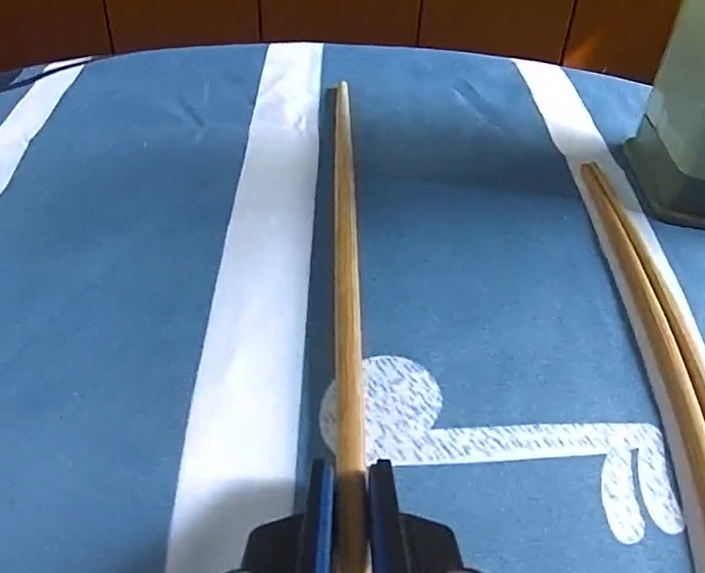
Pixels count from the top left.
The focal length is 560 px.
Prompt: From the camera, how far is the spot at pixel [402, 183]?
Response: 204 mm

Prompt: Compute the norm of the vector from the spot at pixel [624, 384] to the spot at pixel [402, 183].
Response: 105 mm

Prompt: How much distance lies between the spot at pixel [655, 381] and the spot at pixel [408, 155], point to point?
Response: 124 mm

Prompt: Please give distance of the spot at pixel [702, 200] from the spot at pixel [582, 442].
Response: 128 mm

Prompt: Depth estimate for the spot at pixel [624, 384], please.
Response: 149 mm

